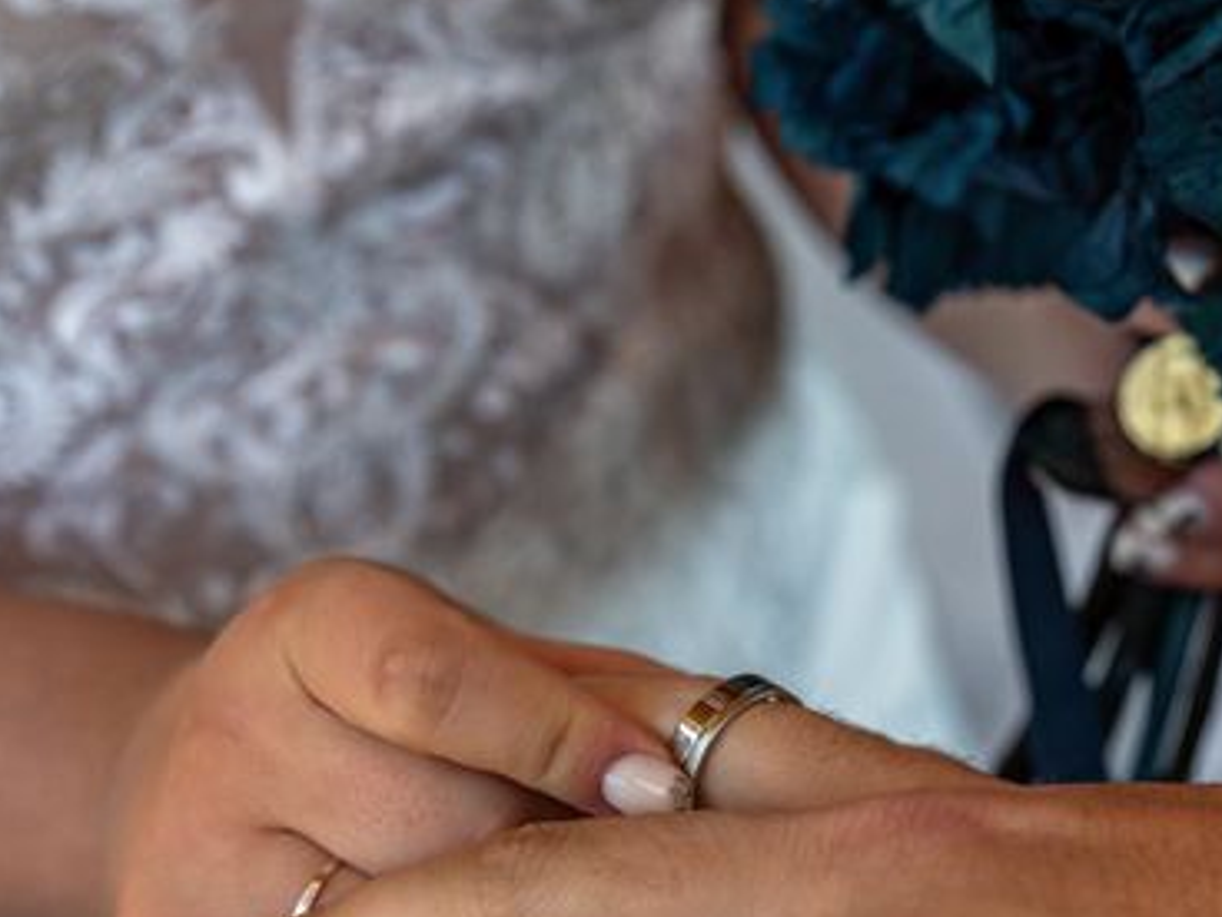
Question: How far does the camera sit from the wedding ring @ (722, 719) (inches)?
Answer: ~22 in

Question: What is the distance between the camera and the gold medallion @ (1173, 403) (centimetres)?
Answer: ~69 cm

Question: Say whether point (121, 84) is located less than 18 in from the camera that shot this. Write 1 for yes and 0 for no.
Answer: 0

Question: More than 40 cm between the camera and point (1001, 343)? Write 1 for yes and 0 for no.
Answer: 1

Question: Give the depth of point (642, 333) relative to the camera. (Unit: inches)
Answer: ~32 in

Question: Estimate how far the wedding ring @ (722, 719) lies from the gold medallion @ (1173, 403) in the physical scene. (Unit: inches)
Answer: ~7 in

